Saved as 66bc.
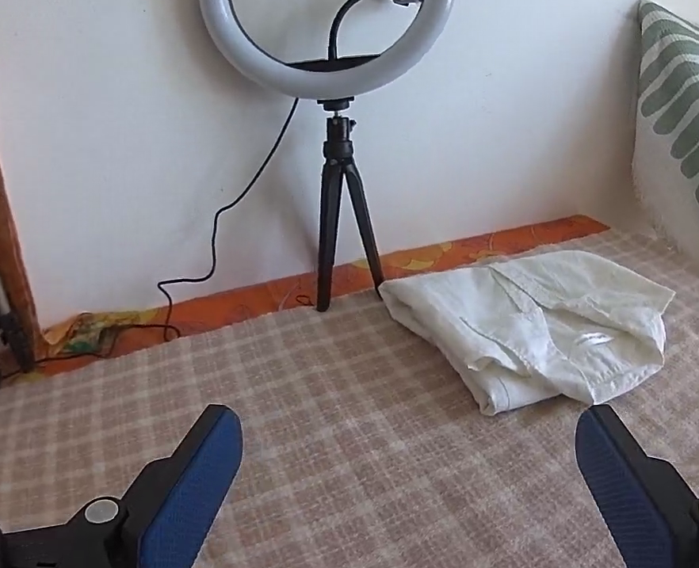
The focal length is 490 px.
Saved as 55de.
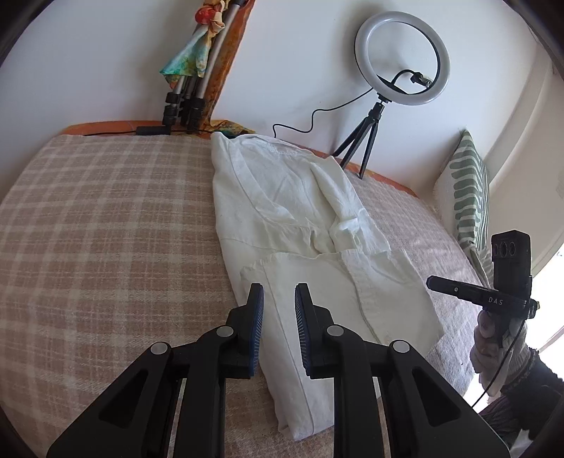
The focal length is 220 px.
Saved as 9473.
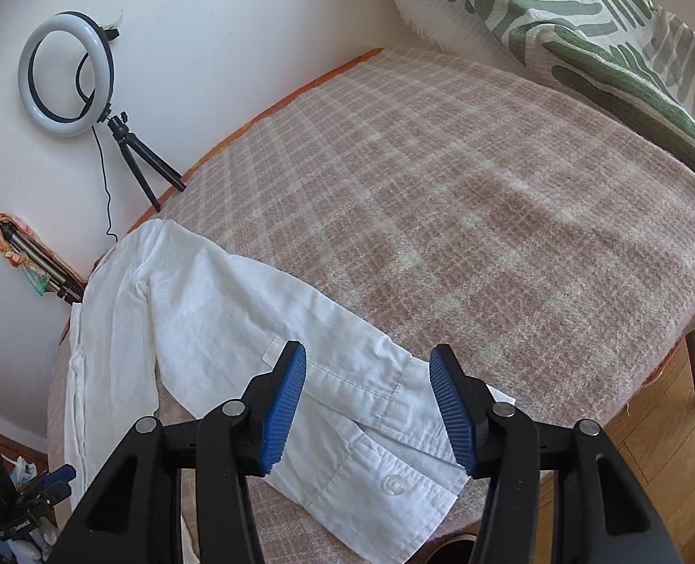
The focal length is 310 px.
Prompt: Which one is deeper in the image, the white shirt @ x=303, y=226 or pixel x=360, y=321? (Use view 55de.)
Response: the white shirt @ x=303, y=226

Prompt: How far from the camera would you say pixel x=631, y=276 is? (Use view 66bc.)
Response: 462 mm

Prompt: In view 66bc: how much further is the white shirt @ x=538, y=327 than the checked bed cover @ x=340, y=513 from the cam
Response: 123 mm

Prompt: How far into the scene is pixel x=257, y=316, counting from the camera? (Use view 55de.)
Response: 90 mm

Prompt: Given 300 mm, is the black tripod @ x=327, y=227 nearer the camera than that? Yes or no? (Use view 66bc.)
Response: no

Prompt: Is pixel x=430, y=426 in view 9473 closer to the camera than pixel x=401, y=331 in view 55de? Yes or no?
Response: yes

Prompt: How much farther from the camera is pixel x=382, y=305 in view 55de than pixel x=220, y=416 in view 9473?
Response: 138 mm

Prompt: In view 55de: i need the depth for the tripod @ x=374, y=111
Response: 414 mm

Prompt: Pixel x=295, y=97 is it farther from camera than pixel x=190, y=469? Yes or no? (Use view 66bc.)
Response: yes

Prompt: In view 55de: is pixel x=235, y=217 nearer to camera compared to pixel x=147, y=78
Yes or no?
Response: yes

